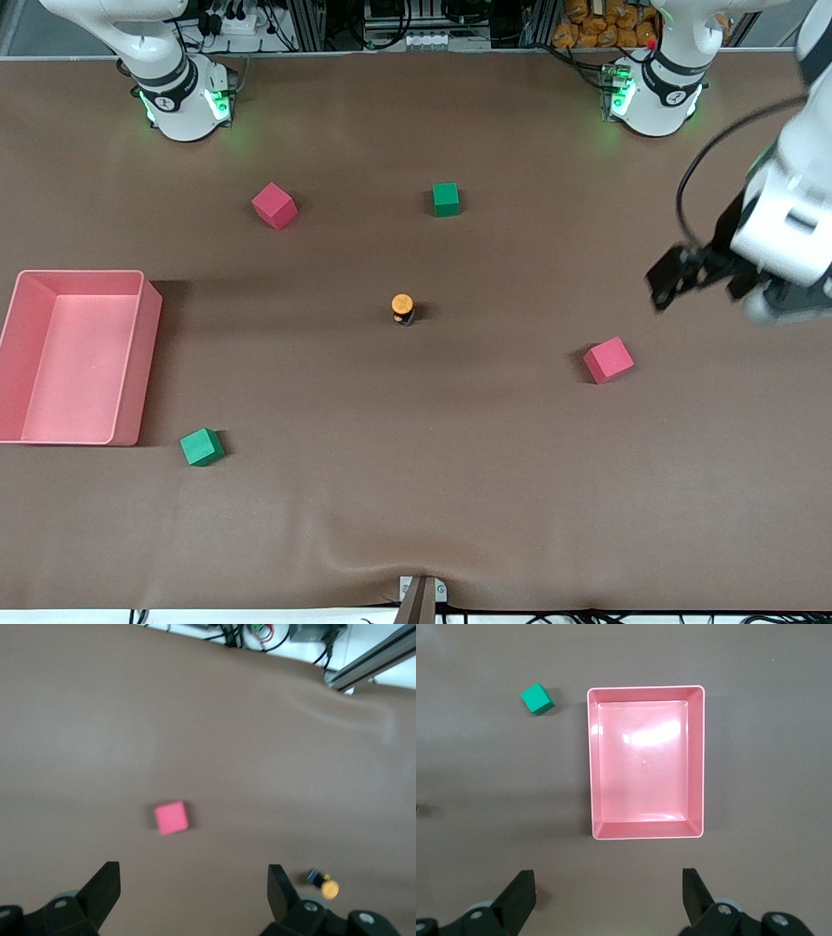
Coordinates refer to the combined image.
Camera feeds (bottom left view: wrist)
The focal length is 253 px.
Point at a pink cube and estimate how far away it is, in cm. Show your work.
Pixel: (170, 817)
Opposite edges: (157, 821), (187, 814)
Size in the image = sqrt((187 - 157)^2 + (821 - 814)^2) = 31 px
Real size: about 6.8 cm
Distance from the camera = focal length * real size / size in the image = 253 * 6.8 / 31 = 55.5 cm
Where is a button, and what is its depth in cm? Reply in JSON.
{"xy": [324, 884], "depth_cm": 58.0}
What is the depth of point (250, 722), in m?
0.615
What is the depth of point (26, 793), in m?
0.580
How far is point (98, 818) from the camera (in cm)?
59.5
